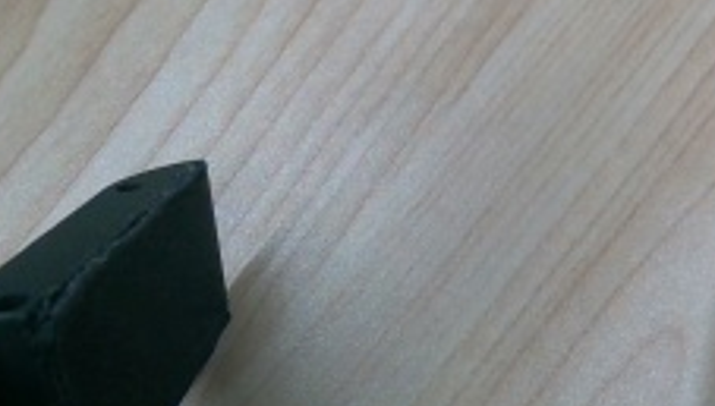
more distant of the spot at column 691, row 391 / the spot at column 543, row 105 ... the spot at column 543, row 105
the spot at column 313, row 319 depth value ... 0.100 meters
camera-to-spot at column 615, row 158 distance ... 0.103 meters
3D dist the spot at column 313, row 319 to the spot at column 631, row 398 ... 0.046 meters
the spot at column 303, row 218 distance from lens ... 0.107 meters
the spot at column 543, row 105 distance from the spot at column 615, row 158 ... 0.015 meters
